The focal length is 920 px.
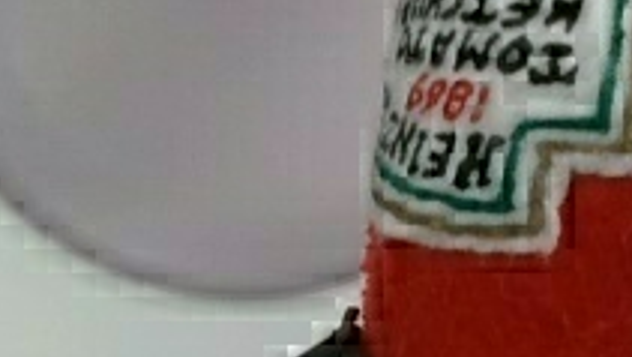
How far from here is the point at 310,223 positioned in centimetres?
35.9

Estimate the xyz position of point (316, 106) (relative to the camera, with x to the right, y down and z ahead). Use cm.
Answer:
(0.0, -2.8, 36.0)

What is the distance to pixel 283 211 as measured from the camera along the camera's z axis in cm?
35.9

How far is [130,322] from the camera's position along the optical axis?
37.5 centimetres

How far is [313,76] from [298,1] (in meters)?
0.029

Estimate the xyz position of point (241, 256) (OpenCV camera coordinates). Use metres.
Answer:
(-0.029, 0.030, 0.360)

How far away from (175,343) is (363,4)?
15.4cm

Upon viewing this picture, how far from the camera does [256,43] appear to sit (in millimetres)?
360

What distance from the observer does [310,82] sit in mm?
360

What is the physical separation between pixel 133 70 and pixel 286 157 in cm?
6.9

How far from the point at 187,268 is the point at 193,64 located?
0.079 meters

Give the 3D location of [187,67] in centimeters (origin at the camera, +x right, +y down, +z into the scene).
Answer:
(-5.0, -4.3, 36.2)

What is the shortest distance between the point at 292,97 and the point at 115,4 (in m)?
0.078

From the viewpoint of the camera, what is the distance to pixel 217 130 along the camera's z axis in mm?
361

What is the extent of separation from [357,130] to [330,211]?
33 mm

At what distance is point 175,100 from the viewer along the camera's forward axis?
36.2 cm

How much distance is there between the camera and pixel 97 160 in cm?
36.6

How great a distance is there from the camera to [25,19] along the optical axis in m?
0.370
